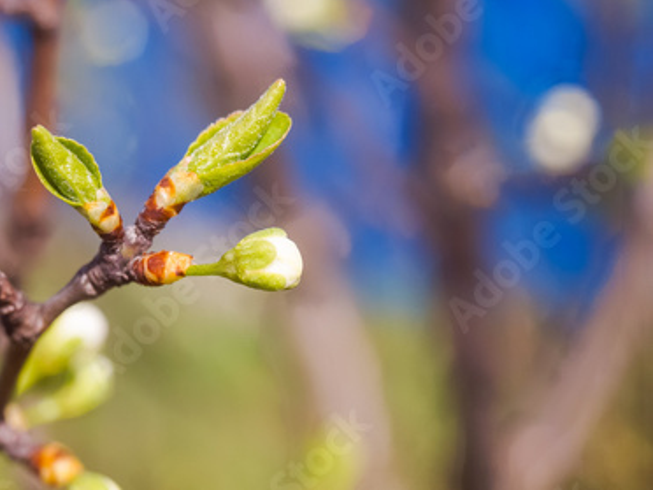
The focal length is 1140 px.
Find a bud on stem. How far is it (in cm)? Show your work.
Location: (220, 157)
Endpoints: (141, 223), (285, 90)
Span in the image = sqrt((285 - 141)^2 + (223 - 90)^2) = 196 px
Real span ≈ 1.4 cm
Depth = focal length * real span / span in the image = 1140 * 1.4 / 196 = 8.1 cm
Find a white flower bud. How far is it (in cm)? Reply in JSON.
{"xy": [258, 262], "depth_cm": 7.8}
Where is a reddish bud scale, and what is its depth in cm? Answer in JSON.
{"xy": [162, 267], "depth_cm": 7.8}
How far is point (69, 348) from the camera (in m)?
0.11
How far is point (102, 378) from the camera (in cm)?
11.2
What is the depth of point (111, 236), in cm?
7.9
